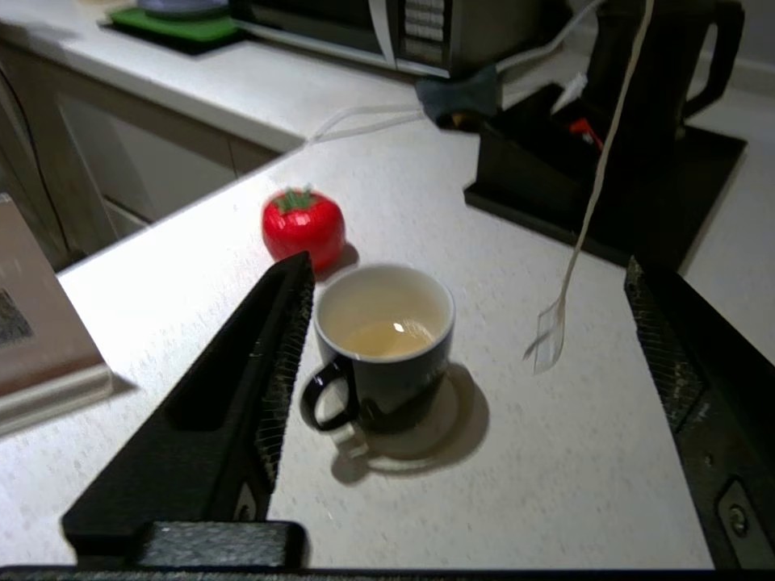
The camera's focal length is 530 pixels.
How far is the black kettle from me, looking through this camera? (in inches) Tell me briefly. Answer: 24.4 inches, roughly.
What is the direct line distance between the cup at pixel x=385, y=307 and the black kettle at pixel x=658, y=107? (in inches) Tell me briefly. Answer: ~17.9 inches
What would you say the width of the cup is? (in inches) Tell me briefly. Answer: Probably around 3.3 inches.
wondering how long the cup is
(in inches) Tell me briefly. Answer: 4.7 inches.
